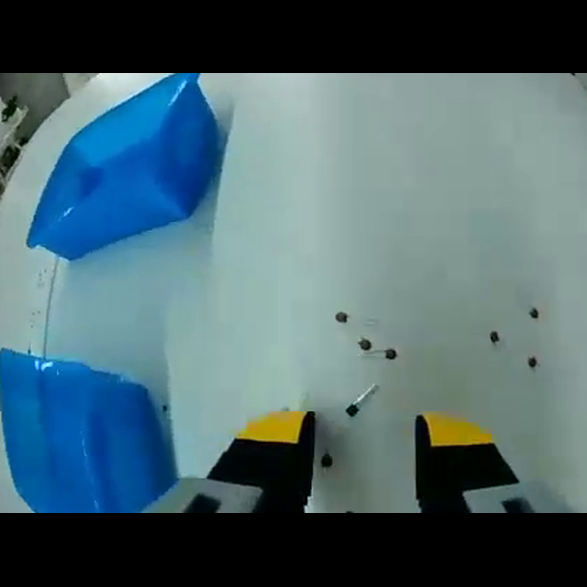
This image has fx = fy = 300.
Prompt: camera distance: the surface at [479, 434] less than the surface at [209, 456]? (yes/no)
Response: Yes

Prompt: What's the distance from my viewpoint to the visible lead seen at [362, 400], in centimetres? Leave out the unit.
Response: 12.5

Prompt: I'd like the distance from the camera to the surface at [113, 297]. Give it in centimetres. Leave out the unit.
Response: 18.6

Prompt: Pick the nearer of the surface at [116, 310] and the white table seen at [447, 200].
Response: white table seen at [447, 200]

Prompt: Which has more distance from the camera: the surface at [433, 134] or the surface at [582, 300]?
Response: surface at [433, 134]

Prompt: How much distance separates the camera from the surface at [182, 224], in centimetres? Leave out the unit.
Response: 18.5

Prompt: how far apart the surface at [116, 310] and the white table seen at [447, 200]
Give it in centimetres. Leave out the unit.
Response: 22.5

